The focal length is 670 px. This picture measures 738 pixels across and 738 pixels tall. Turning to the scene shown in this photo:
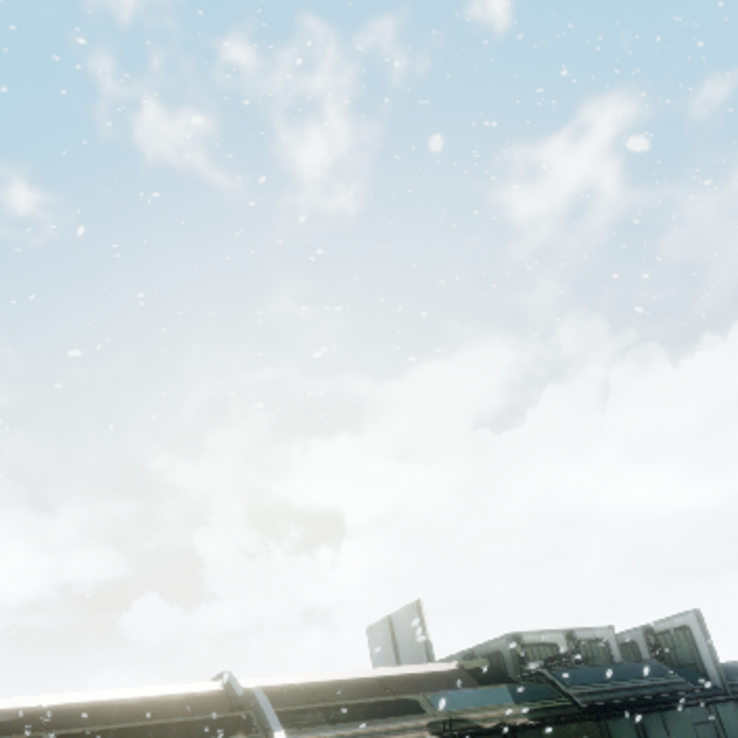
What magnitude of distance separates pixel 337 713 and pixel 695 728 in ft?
28.0

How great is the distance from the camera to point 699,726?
14753mm

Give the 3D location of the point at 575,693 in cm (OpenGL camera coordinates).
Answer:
(434, -695, -1337)

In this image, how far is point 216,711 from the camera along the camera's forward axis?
12.1 meters

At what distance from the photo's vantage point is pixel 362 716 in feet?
55.1

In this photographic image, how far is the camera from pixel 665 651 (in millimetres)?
17861

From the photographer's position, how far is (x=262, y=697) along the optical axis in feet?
38.0

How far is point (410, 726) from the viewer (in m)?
12.1

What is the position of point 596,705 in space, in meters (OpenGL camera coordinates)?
(5.12, -7.72, -14.30)

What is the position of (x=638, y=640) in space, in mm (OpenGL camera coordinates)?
(7702, -8005, -18606)

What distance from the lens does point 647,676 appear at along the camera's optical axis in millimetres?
14780

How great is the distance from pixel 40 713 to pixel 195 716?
2.95 metres

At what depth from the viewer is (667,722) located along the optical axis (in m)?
14.4

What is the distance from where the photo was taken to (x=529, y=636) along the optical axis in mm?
16374

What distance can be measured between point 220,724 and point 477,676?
6.48 m
